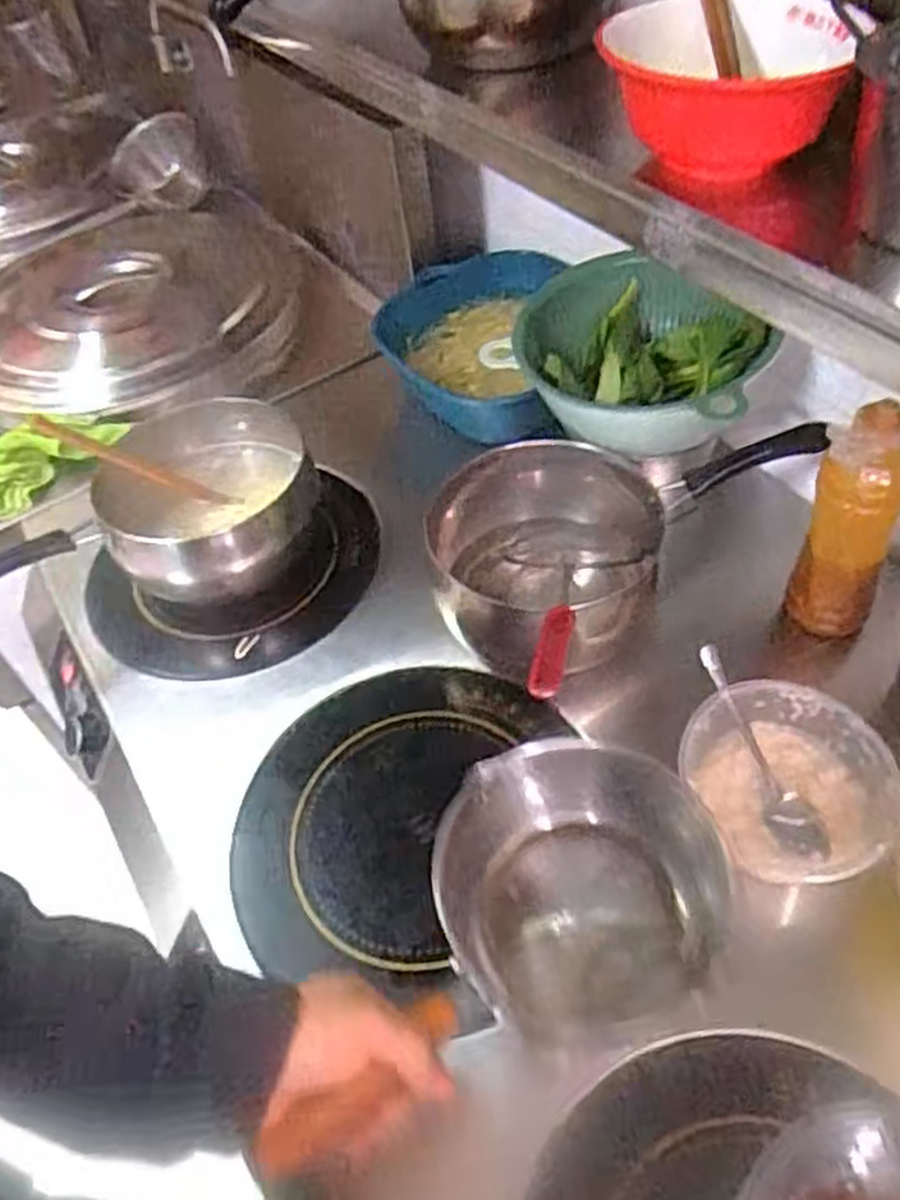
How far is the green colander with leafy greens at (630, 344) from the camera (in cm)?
81.8
